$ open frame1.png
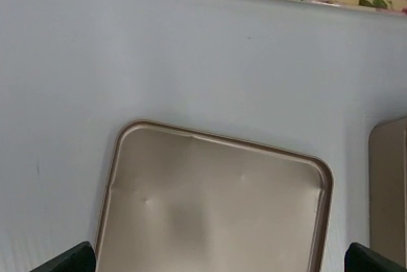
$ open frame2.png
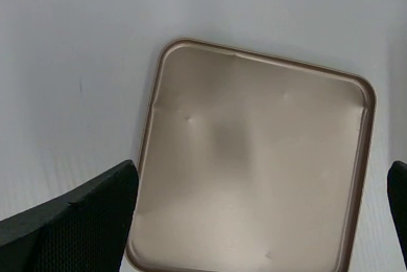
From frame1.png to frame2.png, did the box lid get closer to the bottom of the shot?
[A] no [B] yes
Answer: A
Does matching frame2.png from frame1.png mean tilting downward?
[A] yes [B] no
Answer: A
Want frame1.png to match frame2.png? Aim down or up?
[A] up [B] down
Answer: B
